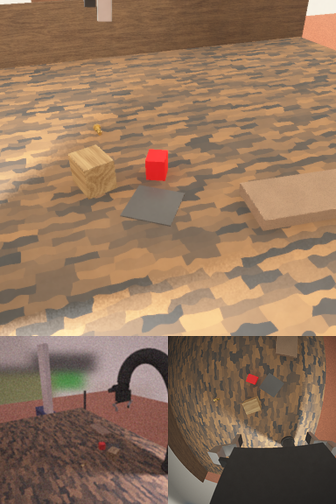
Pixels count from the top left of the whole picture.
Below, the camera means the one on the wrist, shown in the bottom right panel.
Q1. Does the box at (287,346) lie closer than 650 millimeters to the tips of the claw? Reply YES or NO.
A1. YES.

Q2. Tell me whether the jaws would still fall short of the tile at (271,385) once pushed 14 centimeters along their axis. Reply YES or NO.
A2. YES.

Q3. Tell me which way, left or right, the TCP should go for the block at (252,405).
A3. left

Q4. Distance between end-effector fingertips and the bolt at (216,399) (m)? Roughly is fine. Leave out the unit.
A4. 0.40

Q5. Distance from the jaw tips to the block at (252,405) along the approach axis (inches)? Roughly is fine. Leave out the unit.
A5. 10

